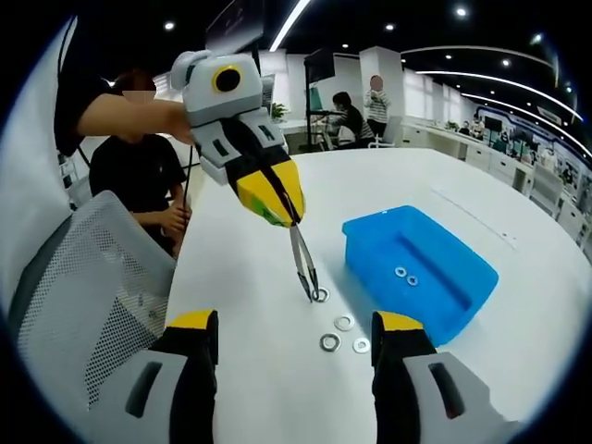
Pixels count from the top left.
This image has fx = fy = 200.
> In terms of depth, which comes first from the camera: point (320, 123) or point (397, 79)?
point (320, 123)
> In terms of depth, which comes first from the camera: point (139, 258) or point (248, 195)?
point (248, 195)
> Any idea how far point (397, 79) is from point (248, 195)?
around 4785 mm
